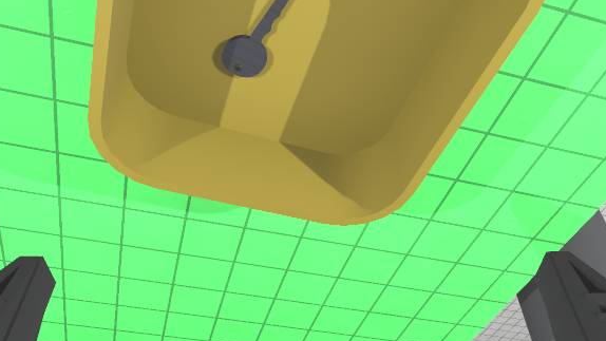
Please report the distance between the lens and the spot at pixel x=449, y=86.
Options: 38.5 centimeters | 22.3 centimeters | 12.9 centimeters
22.3 centimeters
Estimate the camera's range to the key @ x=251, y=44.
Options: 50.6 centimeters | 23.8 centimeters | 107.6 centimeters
23.8 centimeters
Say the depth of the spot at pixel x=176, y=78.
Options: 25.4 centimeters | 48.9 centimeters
25.4 centimeters
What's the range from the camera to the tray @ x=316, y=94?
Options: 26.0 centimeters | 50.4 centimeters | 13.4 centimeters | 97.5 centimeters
26.0 centimeters
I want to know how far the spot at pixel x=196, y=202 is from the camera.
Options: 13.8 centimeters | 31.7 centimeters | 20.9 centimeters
31.7 centimeters
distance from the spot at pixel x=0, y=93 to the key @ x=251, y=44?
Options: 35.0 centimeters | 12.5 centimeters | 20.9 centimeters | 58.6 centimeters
12.5 centimeters
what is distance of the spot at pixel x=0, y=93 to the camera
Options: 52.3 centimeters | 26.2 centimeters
26.2 centimeters
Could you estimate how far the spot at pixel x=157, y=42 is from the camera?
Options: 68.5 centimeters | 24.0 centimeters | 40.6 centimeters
24.0 centimeters
